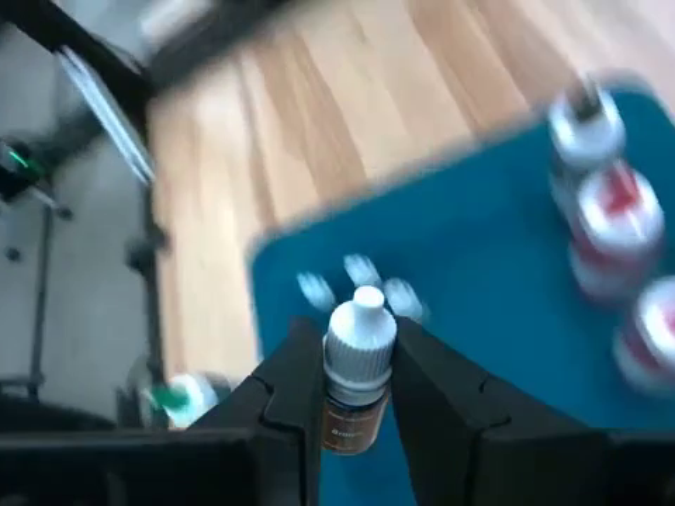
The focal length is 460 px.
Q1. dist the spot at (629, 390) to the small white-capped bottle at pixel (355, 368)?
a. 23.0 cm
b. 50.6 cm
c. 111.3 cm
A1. a.

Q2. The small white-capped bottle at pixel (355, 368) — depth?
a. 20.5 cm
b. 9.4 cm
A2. b.

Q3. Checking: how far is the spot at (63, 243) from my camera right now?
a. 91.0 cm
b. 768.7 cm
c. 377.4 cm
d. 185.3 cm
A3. d.

